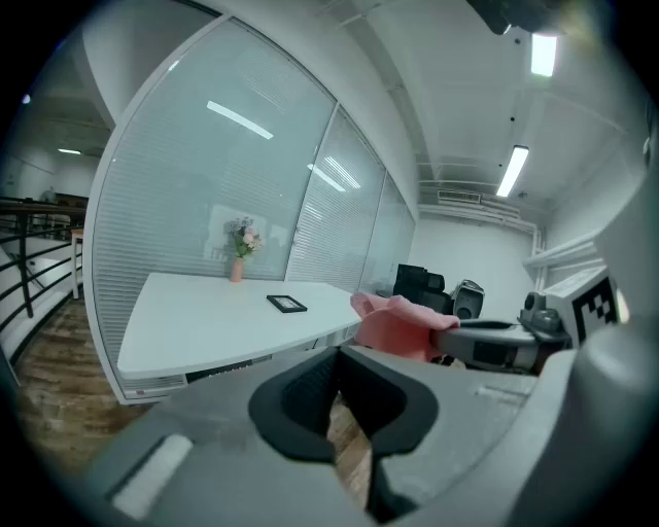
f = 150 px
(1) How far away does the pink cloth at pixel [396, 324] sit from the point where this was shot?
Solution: 145 mm
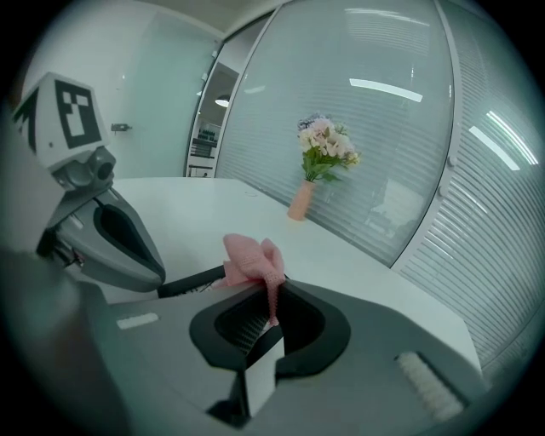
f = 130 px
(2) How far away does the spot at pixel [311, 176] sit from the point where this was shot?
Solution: 350 mm
